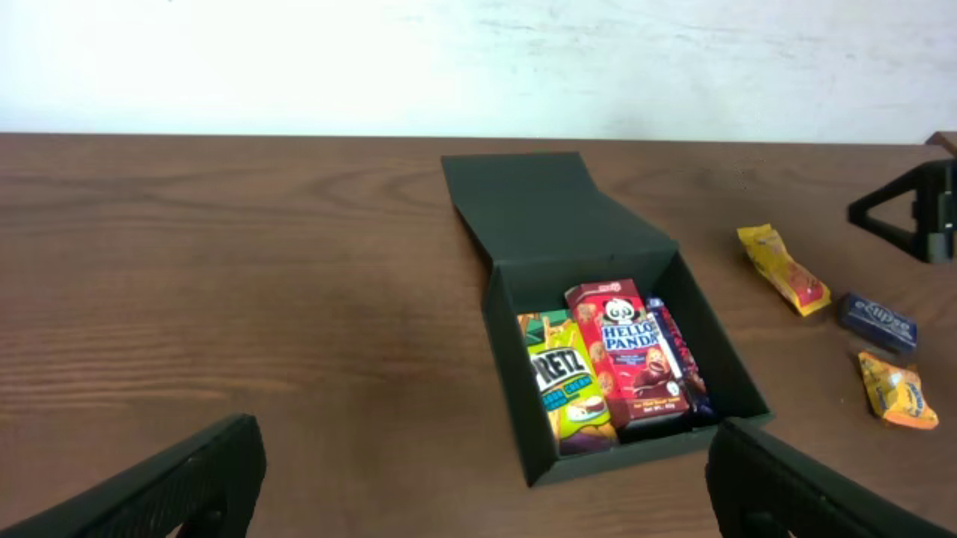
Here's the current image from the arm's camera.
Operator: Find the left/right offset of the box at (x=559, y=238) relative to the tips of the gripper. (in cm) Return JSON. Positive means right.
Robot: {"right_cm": 8}
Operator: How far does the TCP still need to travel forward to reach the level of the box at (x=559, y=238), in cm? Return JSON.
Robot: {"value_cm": 39}
